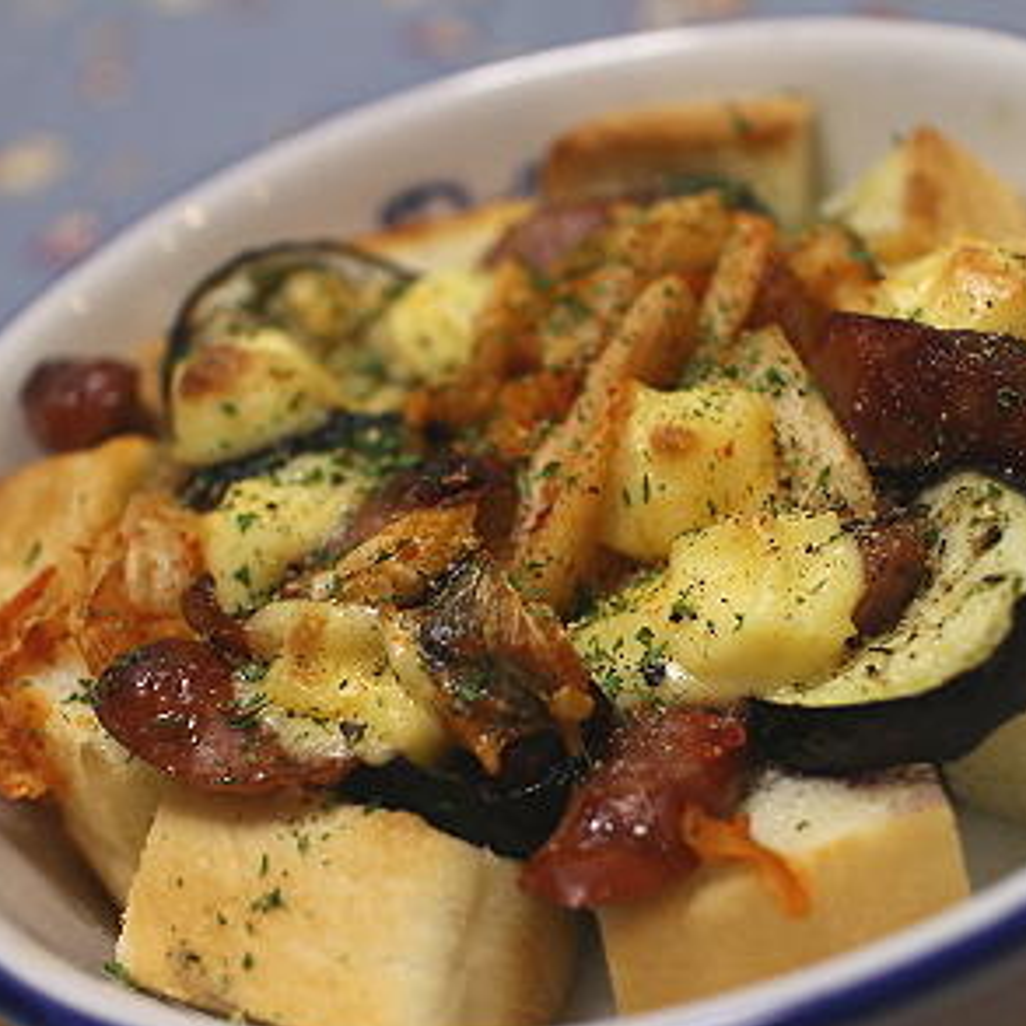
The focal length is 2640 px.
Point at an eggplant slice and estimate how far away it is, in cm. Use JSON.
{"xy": [943, 642], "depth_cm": 27.9}
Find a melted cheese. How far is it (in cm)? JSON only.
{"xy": [730, 611], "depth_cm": 29.5}
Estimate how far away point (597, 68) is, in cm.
42.2
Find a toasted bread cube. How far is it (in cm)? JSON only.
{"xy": [337, 922], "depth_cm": 28.9}
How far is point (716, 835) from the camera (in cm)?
27.7
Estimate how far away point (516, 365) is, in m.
0.365
